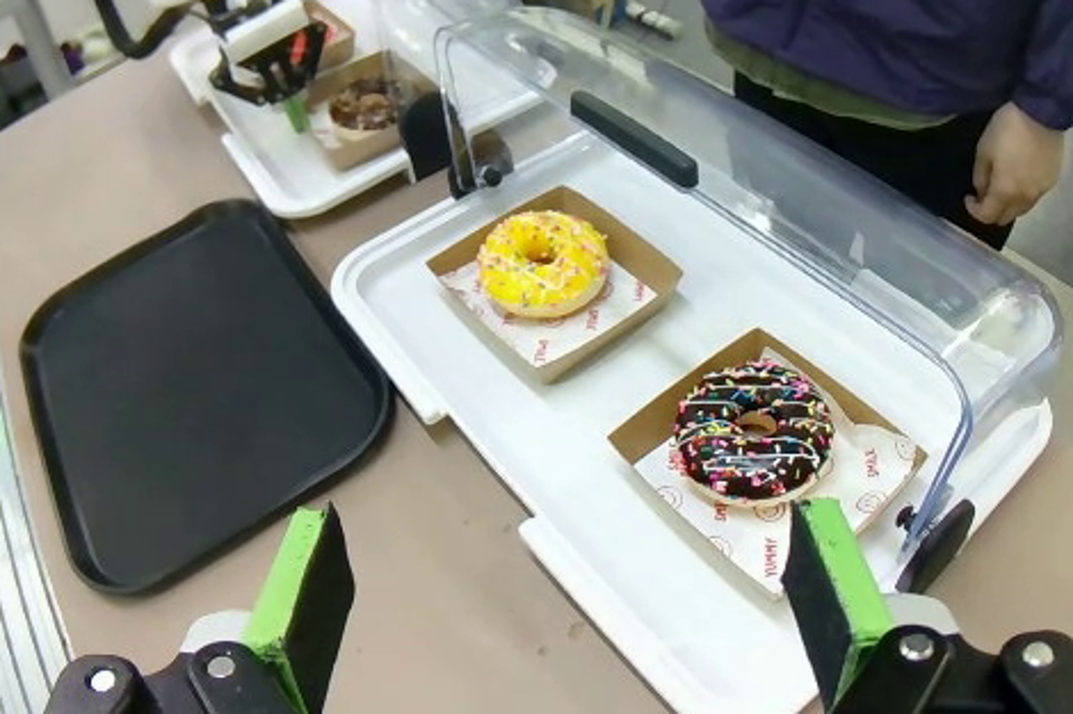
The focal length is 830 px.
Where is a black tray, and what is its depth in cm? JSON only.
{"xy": [199, 379], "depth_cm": 56.8}
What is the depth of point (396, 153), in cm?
74.1
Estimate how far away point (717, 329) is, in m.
0.568
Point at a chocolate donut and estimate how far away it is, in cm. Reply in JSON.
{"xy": [752, 432], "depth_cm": 46.5}
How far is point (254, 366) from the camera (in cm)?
57.5
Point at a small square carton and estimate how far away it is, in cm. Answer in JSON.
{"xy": [631, 254], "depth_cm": 60.4}
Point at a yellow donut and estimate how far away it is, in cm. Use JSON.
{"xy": [544, 261], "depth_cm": 60.0}
